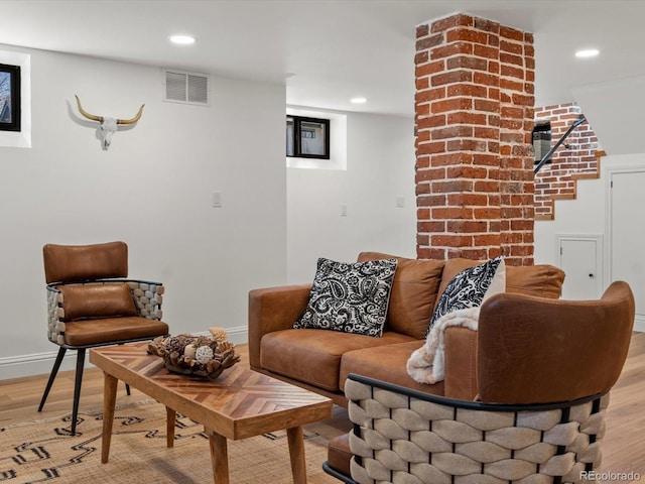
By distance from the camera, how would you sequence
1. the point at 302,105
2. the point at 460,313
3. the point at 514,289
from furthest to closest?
the point at 302,105 → the point at 514,289 → the point at 460,313

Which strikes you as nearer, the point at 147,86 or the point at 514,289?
the point at 514,289

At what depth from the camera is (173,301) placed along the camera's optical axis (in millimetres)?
4941

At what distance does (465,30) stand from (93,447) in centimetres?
295

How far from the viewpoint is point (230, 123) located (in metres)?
5.19

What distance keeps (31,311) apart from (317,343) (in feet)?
7.60

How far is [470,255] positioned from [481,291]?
1.11m

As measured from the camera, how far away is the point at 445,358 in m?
2.31

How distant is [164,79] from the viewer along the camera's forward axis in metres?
4.85

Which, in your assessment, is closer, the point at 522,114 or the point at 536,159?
the point at 522,114

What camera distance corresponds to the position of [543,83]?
549cm

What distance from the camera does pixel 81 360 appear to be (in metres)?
3.24

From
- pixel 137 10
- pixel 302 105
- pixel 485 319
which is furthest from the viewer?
pixel 302 105

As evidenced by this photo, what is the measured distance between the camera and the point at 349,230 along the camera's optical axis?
6.97m

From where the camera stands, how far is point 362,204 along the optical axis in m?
7.05

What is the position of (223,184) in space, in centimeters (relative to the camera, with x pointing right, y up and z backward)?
(-82, 48, -517)

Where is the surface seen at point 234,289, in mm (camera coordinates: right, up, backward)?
(-742, -403, -5273)

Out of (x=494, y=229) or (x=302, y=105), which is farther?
(x=302, y=105)

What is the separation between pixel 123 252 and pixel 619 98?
431 cm

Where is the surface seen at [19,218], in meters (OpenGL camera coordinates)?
(-2.05, 0.16, -4.24)

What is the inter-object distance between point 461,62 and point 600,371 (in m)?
2.55

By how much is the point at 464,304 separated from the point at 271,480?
1069 millimetres

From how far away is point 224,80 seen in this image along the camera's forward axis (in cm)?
514
